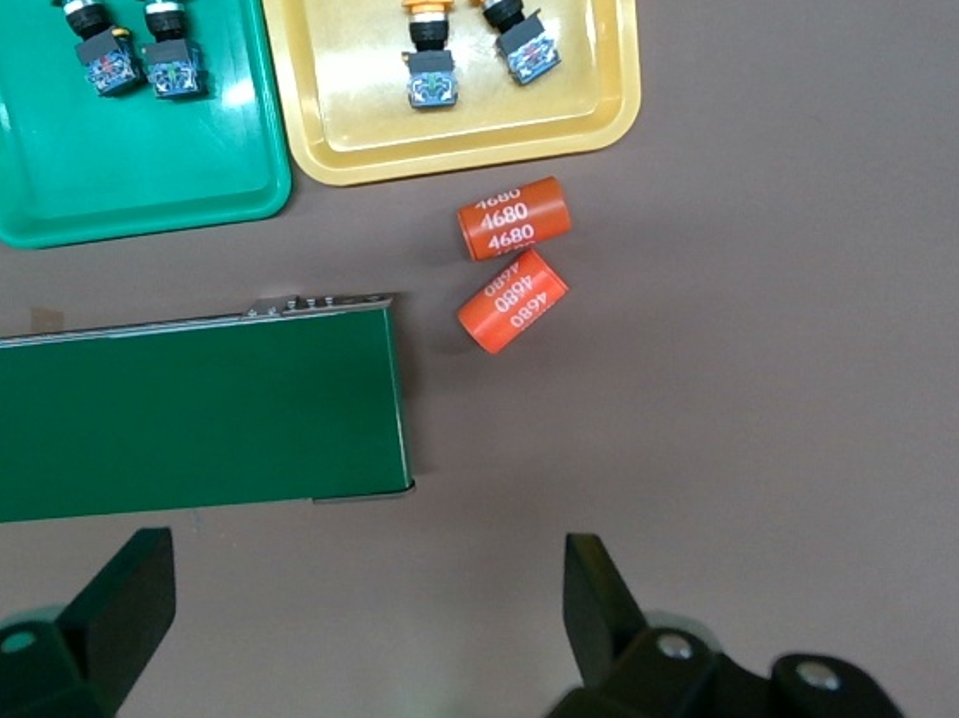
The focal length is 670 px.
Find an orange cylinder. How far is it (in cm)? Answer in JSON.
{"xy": [527, 288], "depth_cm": 52.0}
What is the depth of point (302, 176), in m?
0.54
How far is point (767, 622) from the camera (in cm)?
62.5
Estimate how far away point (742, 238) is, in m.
0.54
